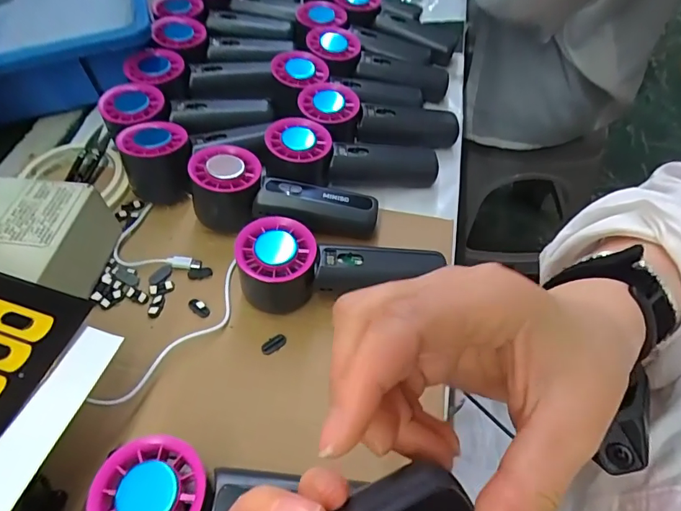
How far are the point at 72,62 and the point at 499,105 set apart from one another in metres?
0.622

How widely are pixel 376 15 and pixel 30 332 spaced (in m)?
0.477

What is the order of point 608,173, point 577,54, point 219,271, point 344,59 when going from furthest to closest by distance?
point 608,173 > point 577,54 > point 344,59 > point 219,271

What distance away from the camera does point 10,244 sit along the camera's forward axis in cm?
31.4

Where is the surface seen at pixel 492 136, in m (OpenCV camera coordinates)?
(0.267, -0.209, 0.811)

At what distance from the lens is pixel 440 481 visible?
5.54 inches

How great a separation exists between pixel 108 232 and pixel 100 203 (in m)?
0.026

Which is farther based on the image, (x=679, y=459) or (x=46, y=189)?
(x=46, y=189)

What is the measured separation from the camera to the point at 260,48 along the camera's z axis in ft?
1.727

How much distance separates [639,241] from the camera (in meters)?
0.266

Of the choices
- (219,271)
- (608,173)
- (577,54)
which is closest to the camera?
(219,271)

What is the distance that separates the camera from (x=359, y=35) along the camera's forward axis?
1.683ft

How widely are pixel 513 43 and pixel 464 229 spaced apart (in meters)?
0.463

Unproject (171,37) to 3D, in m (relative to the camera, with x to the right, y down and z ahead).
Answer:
(-0.178, -0.230, 0.487)

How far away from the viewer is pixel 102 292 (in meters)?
0.362

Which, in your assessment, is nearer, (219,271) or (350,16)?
(219,271)

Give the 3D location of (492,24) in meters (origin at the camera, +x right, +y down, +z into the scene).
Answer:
(0.210, -0.318, 0.636)

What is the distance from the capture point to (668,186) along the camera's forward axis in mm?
305

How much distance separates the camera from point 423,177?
43.0 centimetres

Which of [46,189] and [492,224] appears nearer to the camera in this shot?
[46,189]

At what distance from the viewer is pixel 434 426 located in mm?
165

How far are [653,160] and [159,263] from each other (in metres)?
1.667

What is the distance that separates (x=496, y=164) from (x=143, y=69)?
2.167 ft
